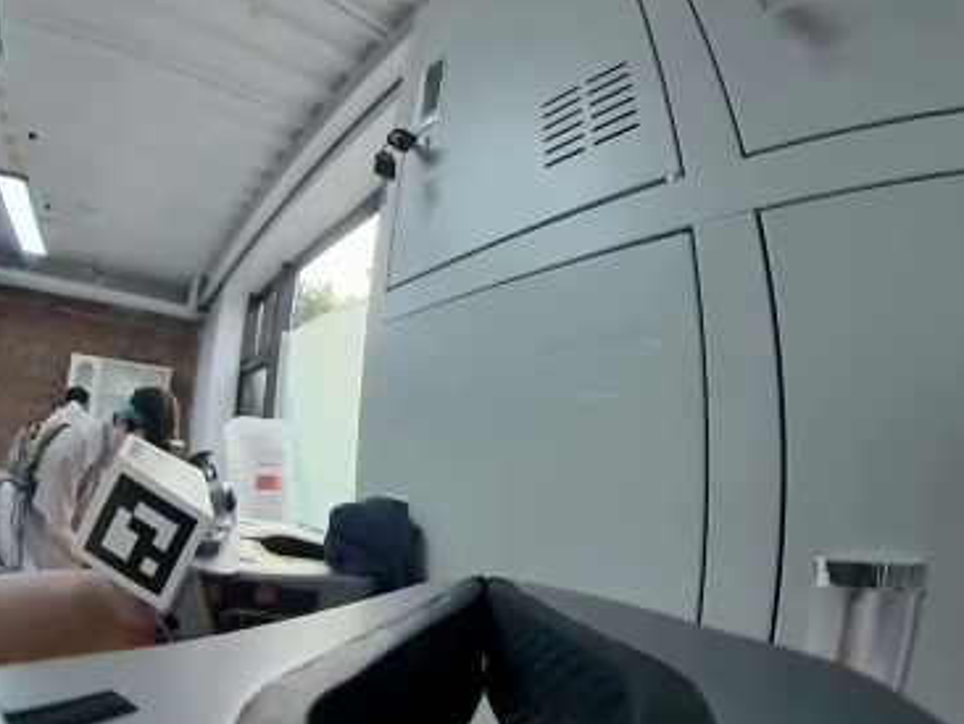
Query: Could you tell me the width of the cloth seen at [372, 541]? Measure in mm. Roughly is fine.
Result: The cloth seen at [372, 541]: about 68 millimetres.
